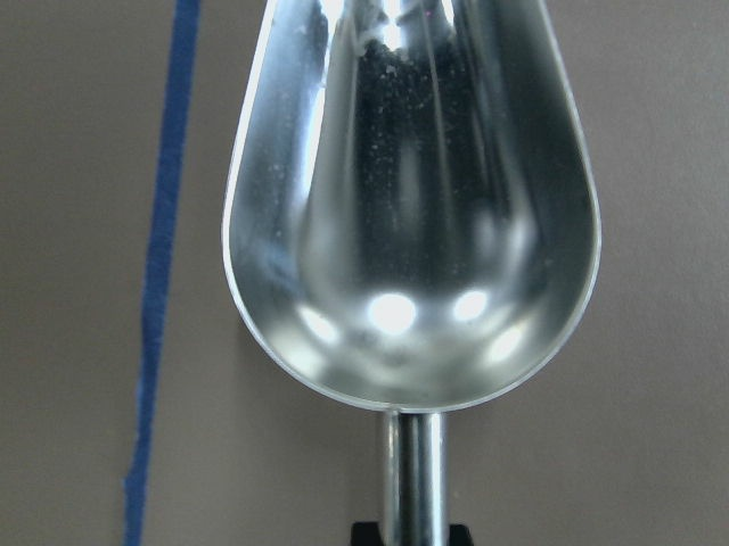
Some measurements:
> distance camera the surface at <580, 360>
~19.6 centimeters.
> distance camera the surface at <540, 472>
~19.7 centimeters.
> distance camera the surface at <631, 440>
~19.6 centimeters.
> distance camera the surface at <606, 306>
~19.5 centimeters.
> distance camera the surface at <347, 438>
~19.9 centimeters.
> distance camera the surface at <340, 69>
~18.1 centimeters.
